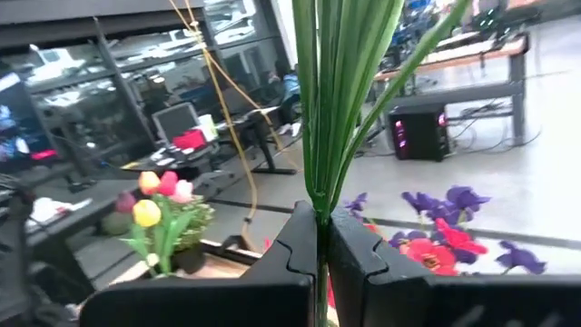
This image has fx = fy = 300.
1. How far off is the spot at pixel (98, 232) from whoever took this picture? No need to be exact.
approximately 3.1 meters
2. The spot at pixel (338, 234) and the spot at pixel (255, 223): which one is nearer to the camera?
the spot at pixel (338, 234)
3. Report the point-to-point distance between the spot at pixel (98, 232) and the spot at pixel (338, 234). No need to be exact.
approximately 3.8 meters
